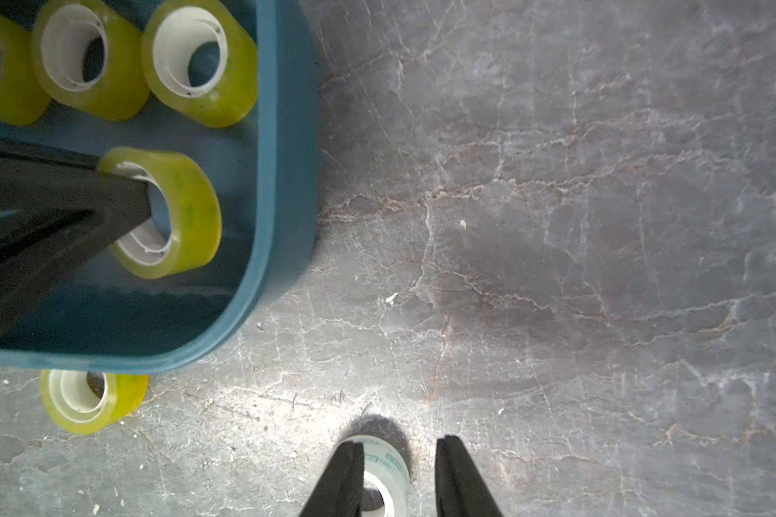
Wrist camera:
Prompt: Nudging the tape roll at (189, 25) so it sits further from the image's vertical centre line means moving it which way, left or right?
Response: left

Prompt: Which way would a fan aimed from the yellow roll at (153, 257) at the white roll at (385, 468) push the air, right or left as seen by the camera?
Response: right

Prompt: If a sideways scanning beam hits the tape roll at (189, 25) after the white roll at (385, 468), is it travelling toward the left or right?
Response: left

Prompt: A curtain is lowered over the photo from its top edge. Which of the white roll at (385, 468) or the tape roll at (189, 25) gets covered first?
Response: the tape roll

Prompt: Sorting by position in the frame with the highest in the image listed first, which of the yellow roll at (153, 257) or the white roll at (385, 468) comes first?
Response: the yellow roll

